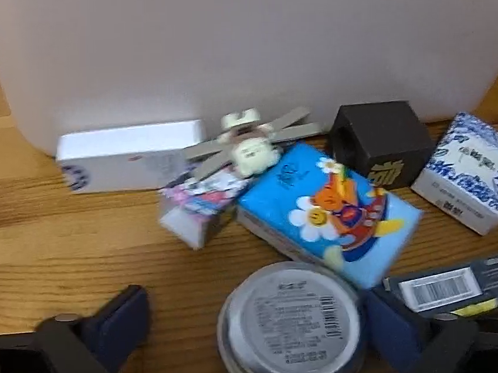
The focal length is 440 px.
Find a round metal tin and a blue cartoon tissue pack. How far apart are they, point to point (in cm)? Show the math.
Round metal tin: at (289, 328), depth ≈ 13.2 cm
Blue cartoon tissue pack: at (309, 206), depth ≈ 17.4 cm
Offset across the image ≈ 3.8 cm
Depth offset = 17.4 − 13.2 = 4.2 cm
Distance = √(offset across the image² + depth offset²) = √(3.8² + 4.2²) = 5.7 cm
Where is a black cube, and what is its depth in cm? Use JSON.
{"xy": [380, 141], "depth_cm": 19.1}
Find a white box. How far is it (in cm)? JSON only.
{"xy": [129, 156], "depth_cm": 17.4}
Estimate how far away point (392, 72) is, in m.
0.19
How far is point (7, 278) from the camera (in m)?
0.16
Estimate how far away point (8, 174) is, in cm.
19.4
